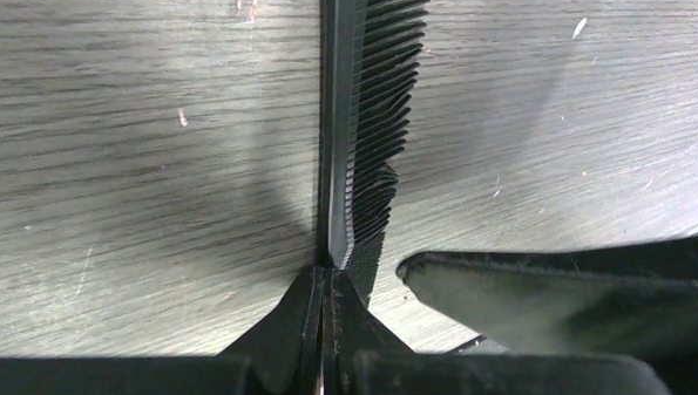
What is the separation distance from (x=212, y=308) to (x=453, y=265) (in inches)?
2.56

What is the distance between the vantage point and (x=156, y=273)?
4.40 inches

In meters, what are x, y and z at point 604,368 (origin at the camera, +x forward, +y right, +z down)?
(0.034, 0.017, 0.012)

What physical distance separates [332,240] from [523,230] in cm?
12.3

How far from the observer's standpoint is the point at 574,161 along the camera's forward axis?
209 millimetres

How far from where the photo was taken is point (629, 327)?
0.137m

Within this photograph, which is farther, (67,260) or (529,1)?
(529,1)

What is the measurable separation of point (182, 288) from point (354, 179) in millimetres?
50

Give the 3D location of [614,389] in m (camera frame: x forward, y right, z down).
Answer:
(0.033, 0.017, 0.013)

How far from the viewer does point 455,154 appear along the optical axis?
0.152m

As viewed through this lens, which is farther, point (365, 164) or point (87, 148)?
point (365, 164)

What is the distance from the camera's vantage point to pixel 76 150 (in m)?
0.082

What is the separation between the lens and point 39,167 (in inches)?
3.15

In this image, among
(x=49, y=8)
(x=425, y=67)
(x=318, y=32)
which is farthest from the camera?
(x=425, y=67)

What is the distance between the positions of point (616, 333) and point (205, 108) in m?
0.124

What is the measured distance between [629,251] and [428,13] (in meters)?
0.080

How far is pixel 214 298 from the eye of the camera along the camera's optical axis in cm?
13.0

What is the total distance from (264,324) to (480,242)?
13.3 centimetres

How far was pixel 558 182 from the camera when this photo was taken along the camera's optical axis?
8.44 inches

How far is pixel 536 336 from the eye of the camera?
15.1cm

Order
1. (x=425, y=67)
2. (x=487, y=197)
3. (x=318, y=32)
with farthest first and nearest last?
(x=487, y=197) → (x=425, y=67) → (x=318, y=32)

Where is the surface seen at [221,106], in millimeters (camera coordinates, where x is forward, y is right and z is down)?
(93, -24, -17)

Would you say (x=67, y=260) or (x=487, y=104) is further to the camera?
(x=487, y=104)
